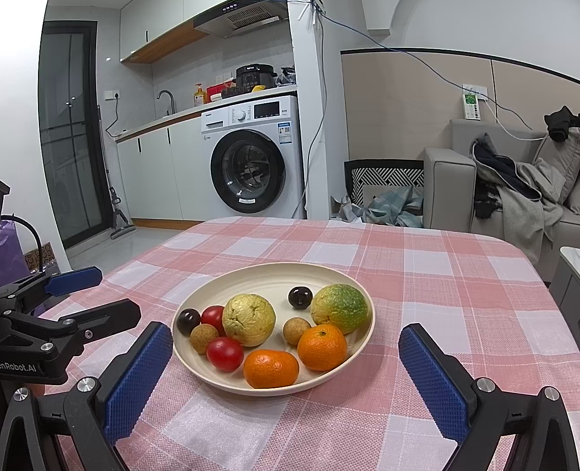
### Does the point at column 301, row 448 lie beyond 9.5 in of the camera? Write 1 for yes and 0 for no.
0

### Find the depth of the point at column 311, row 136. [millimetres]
1339 mm.

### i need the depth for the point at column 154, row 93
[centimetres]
231.9 cm.

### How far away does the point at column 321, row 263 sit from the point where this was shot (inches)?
15.7 in.

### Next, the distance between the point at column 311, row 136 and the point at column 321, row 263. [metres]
1.092 m.

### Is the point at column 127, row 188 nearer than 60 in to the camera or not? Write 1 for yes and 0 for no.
0

